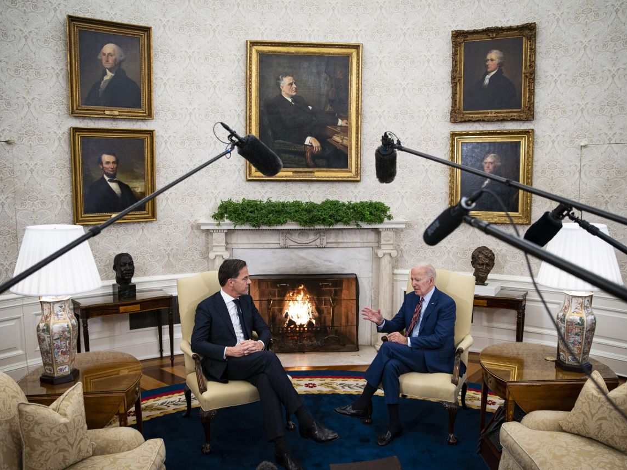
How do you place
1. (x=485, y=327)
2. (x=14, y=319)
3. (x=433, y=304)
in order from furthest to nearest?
(x=485, y=327), (x=14, y=319), (x=433, y=304)

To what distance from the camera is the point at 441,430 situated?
4.12 meters

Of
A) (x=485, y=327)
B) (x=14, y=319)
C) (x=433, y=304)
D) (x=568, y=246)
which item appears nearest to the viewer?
(x=568, y=246)

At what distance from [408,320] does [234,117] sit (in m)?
3.34

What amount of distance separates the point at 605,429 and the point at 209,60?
17.8 feet

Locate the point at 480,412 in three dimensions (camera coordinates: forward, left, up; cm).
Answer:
(445, -150, -161)

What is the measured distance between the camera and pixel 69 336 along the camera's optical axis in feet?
11.2

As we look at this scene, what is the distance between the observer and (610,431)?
9.10 feet

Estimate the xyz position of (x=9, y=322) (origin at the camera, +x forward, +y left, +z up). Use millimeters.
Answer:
(5153, 3168, -913)

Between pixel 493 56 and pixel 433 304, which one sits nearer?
pixel 433 304

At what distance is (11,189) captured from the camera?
17.0 ft

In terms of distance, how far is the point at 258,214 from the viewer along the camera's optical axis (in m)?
5.85

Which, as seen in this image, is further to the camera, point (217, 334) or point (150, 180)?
point (150, 180)

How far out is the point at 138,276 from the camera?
598cm

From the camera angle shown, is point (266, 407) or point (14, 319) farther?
point (14, 319)

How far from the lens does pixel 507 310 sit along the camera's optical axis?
6.04 meters

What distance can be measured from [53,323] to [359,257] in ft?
12.4

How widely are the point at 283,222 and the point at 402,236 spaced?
1.61 meters

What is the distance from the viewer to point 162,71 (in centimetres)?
590

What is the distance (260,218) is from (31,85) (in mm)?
2816

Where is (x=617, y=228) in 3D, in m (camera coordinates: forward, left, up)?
(5.51, -3.41, 0.07)

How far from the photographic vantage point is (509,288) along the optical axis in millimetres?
5918

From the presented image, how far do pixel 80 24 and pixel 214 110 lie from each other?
1.67m
